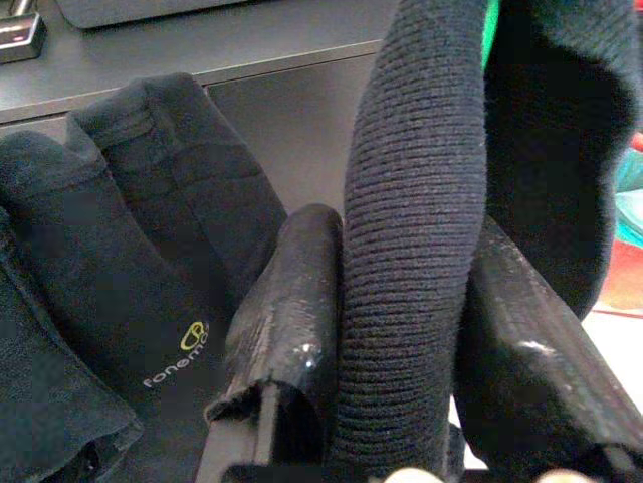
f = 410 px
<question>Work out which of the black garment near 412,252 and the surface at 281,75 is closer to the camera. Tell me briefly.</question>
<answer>The black garment near 412,252 is closer.</answer>
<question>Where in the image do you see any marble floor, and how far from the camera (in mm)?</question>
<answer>I don't see any marble floor in this image.</answer>
